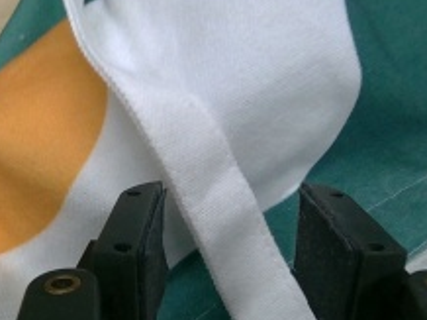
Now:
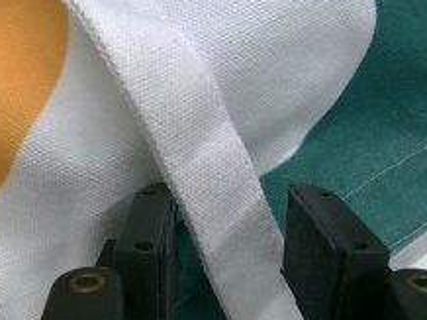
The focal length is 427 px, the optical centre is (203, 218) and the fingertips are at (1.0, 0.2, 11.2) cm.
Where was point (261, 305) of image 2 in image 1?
[268, 318]
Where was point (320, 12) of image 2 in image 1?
[312, 75]
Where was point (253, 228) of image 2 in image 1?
[258, 253]
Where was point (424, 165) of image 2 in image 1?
[416, 197]
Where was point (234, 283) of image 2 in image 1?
[241, 299]
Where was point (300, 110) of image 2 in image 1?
[300, 154]
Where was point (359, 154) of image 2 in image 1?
[356, 188]
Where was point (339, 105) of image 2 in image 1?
[335, 147]
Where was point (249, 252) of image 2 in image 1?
[255, 274]
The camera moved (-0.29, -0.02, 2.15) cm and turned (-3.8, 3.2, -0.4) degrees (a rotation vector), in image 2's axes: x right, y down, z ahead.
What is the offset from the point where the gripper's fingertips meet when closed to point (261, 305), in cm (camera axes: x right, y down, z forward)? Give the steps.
In image 1: (268, 318)
Lens distortion: small
With the camera's turn undone = (268, 318) rotated by (3.8, -3.2, 0.4) degrees = (242, 288)
Shift in x = 242 - 261 = -19 px
Pixels from centre = 242 - 203 = 39 px
Depth = (focal length × move right - pixels from centre × move ahead) / shift = (427 × (-0.29) - 39 × 2.15) / (-19) = (-123.83 - 83.85) / (-19) = -207.68 / (-19) = 10.9 cm
Right of the camera = (x - centre x) × depth / focal length = (261 - 203) × 10.9 / 427 = 1.5 cm
Down from the camera = (y - centre y) × depth / focal length = (305 - 218) × 10.9 / 427 = 2.2 cm
From the fingertips = (right, down, depth) - fingertips = (1.5, 2.2, 10.9) - (1.0, 0.2, 11.2) = (0.5, 2.0, -0.3) cm
Between the fingers? no
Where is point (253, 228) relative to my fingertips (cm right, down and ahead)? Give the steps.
In image 1: (258, 253)
Lens distortion: small
With the camera's turn undone = (258, 253) rotated by (3.8, -3.2, 0.4) degrees = (234, 225)
Shift in x = 234 - 253 = -19 px
Pixels from centre = 234 - 203 = 31 px
Depth = (focal length × move right - pixels from centre × move ahead) / shift = (427 × (-0.29) - 31 × 2.15) / (-19) = (-123.83 - 66.65) / (-19) = -190.48 / (-19) = 10.0 cm
Right of the camera = (x - centre x) × depth / focal length = (253 - 203) × 10.0 / 427 = 1.2 cm
Down from the camera = (y - centre y) × depth / focal length = (228 - 218) × 10.0 / 427 = 0.2 cm
From the fingertips = (right, down, depth) - fingertips = (1.2, 0.2, 10.0) - (1.0, 0.2, 11.2) = (0.2, 0.0, -1.2) cm
Between the fingers? yes
